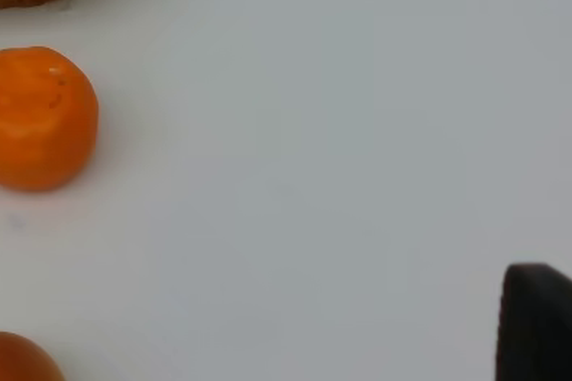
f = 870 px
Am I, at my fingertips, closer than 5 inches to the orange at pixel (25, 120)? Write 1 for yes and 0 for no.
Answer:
0
